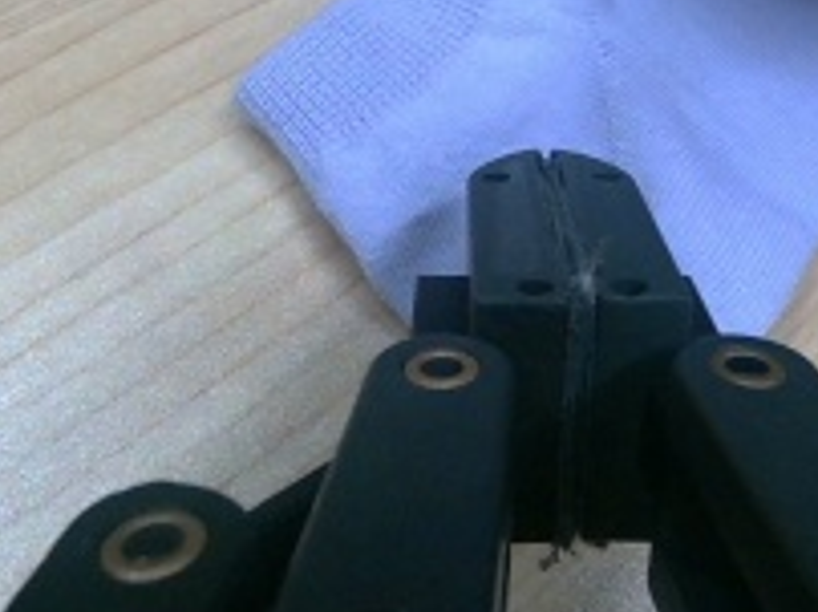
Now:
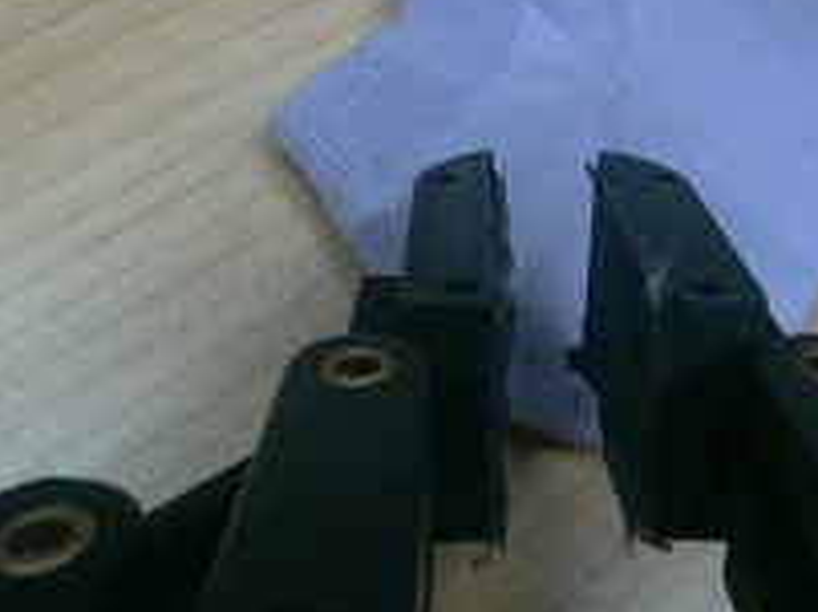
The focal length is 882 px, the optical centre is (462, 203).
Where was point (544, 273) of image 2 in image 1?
hidden
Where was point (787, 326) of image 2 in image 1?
hidden
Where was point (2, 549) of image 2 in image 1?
on the gripper
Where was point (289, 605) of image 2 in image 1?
on the gripper
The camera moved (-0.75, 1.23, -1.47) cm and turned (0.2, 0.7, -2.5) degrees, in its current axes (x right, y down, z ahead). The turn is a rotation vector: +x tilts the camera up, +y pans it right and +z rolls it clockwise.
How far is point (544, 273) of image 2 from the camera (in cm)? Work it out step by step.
Match in image 1: hidden, so can't triangulate
Depth ≈ 10.6 cm
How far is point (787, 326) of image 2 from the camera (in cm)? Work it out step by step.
Match in image 1: hidden, so can't triangulate
Depth ≈ 10.6 cm
